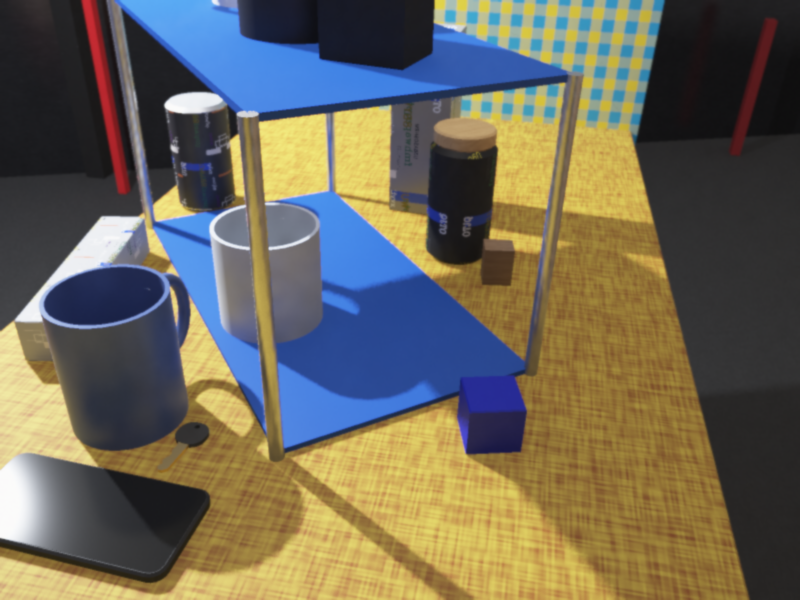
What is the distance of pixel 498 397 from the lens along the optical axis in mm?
500

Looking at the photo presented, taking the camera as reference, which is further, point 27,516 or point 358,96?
point 27,516

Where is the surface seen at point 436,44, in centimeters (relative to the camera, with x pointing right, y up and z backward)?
(2.7, 18.7, -52.9)

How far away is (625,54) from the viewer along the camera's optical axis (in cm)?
108.3

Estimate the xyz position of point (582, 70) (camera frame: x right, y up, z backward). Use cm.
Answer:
(28.0, 35.2, -110.6)

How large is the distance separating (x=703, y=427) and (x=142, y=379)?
0.40 meters

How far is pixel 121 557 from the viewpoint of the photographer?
41.6 cm

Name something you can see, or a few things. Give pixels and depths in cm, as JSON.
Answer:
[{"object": "key", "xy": [185, 441], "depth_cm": 50.6}, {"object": "mug", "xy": [120, 359], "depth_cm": 46.5}]

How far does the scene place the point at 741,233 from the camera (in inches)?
103.78

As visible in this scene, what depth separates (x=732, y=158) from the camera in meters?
3.32

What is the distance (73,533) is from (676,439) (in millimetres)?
409

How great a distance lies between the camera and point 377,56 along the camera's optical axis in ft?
1.52

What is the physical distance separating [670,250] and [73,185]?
2272 millimetres

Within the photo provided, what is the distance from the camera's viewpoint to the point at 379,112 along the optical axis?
118.5 cm

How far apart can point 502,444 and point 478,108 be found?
0.78 meters

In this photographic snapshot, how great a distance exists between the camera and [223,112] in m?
0.80

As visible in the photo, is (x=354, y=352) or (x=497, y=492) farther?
(x=354, y=352)

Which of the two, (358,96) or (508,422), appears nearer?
(358,96)
